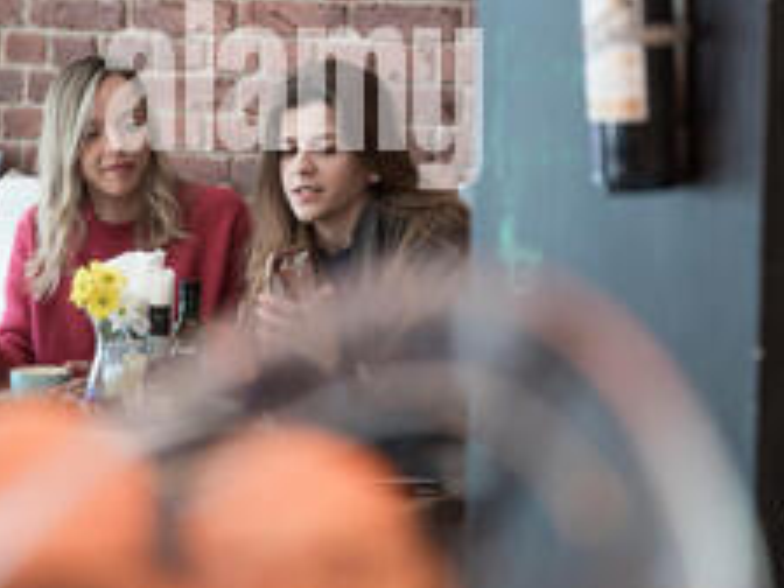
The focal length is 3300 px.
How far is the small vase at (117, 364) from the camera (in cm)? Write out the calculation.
Edges: (127, 329), (110, 402)
True span ≈ 11.5 cm
Span in the image = √((127 - 110)² + (402 - 329)²) = 75 px
Distance from the camera = focal length · true span / span in the image = 3300 · 11.5 / 75 = 506.0 cm
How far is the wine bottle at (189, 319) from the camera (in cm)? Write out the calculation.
Edges: (185, 279), (179, 352)
True span ≈ 11.5 cm
Span in the image = √((185 - 179)² + (352 - 279)²) = 73 px
Distance from the camera = focal length · true span / span in the image = 3300 · 11.5 / 73 = 519.9 cm
